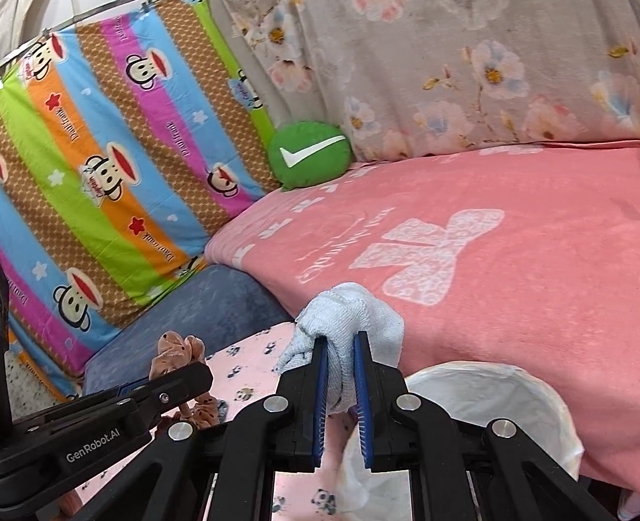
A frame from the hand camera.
### need distance the pink blanket located at 538,284 to pixel 207,215
Going straight from the pink blanket located at 538,284 to pixel 207,215 covers 43.2 inches.

### What's the distance to the pink blanket located at 538,284 from the camera position?
The distance from the camera to the pink blanket located at 538,284 is 12.5 inches.

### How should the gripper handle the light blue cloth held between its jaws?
Grip it gently but securely.

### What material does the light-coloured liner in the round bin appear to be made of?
Thin plastic

### The spot located at 355,314 from pixel 391,33, distance?
Straight-line distance, the spot located at 355,314 to pixel 391,33: 36.7 inches.

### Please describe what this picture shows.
A black two-jawed gripper holds a light blue cloth near a lined bin, in front of a pink bedspread with a bow design, a round green cushion and a colourful striped fabric with cartoon monkeys.

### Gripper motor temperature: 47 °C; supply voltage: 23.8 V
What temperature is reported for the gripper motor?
47 °C

